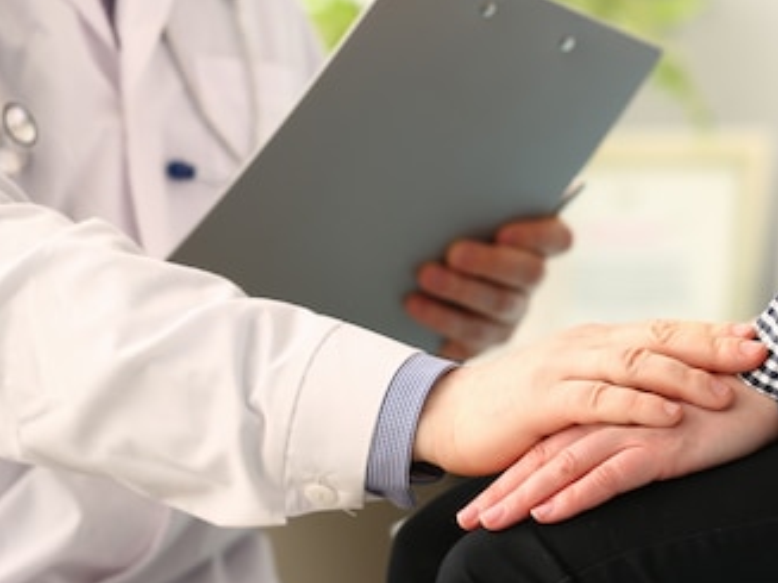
The gray clipboard at [419, 139] has a depth from the camera of 162 centimeters.
